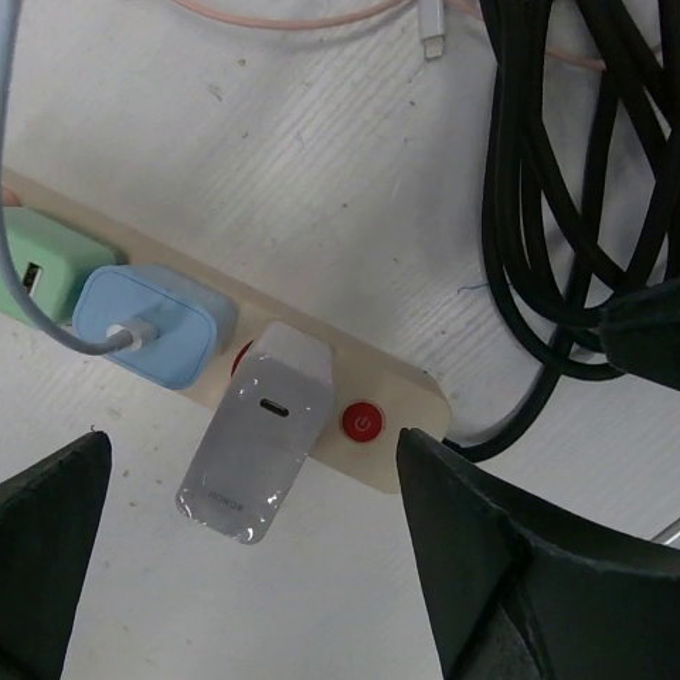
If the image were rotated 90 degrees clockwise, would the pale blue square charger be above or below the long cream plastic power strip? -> above
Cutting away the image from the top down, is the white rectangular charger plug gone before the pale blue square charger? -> no
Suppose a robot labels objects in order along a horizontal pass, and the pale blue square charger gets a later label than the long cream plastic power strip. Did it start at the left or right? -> right
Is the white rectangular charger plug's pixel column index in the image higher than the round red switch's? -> no
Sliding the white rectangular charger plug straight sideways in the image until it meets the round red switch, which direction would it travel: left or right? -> right
